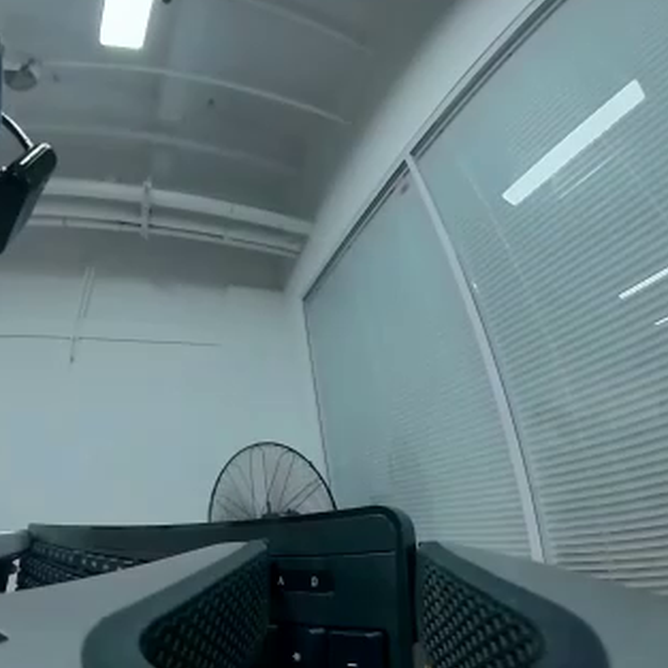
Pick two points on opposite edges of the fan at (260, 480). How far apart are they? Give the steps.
Actual span ≈ 44.8 cm
Edges: (217, 485), (319, 474)
Span in the image = √((319 − 217)² + (485 − 474)²) = 103 px
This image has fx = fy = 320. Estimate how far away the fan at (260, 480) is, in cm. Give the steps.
Depth = focal length × actual span / span in the image = 320 × 44.8 / 103 = 139.2 cm
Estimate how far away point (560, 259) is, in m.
0.681
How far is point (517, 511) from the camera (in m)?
0.762
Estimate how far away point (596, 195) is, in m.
0.586
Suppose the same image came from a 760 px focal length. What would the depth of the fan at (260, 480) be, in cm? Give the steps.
Depth = focal length × actual span / span in the image = 760 × 44.8 / 103 = 330.6 cm
